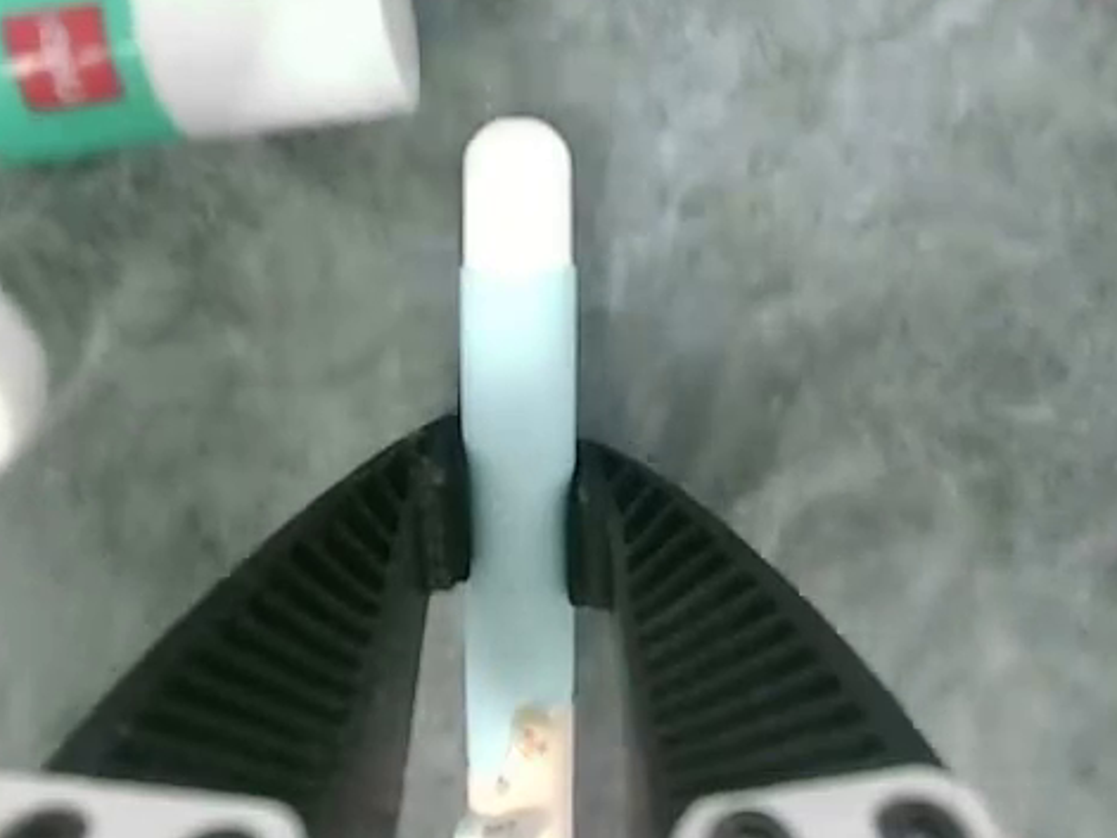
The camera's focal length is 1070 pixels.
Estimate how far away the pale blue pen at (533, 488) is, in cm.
11.8
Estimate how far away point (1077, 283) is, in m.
0.121
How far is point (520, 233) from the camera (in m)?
0.114
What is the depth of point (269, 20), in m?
0.099
